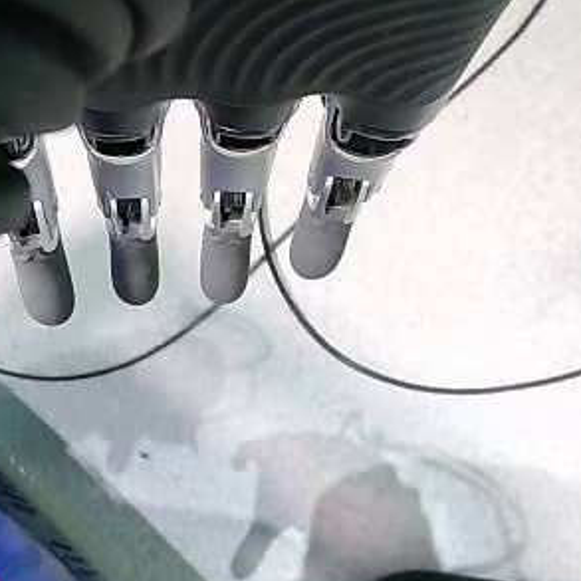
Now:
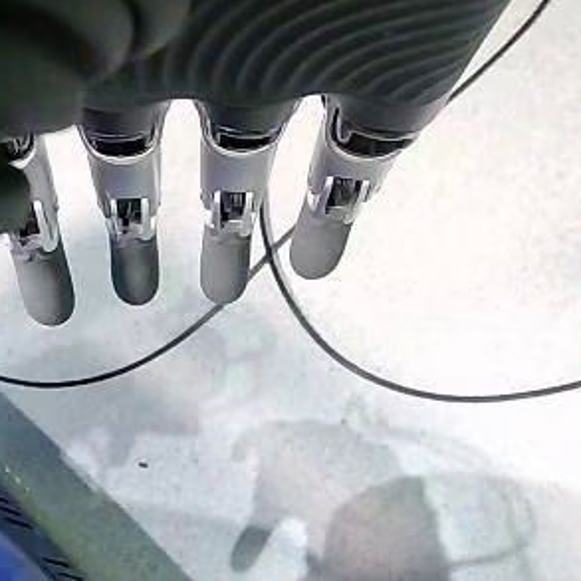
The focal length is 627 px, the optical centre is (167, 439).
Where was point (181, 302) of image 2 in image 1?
[181, 301]
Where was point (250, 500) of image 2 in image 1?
[248, 489]
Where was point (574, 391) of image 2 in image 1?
[560, 383]
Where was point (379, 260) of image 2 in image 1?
[374, 258]
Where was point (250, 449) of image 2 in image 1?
[248, 439]
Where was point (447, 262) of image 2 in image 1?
[438, 260]
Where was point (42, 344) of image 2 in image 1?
[45, 342]
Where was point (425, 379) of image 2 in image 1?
[417, 372]
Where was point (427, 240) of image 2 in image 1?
[420, 239]
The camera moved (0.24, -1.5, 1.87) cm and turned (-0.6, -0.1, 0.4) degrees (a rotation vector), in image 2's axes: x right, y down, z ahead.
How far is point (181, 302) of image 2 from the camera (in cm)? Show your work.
Same point in image 1: (181, 301)
Lens distortion: small
Without the rotation = (181, 301) rotated by (0.6, 0.1, -0.4) degrees = (181, 294)
Parallax in y = 294 - 302 = -8 px, too small to triangulate
Estimated depth ≈ 56.4 cm
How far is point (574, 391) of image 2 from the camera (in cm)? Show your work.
Same point in image 1: (560, 383)
Lens distortion: small
Without the rotation = (560, 383) rotated by (0.6, 0.1, -0.4) degrees = (562, 374)
Parallax in y = 374 - 391 = -17 px
Pixels from centre = 374 - 439 = -65 px
Depth = (focal length * move down - pixels from centre * move ahead) / parallax = (627 * (-1.5) - (-65) * 1.87) / (-17) = (-940.5 - (-121.55)) / (-17) = -818.95 / (-17) = 48.2 cm
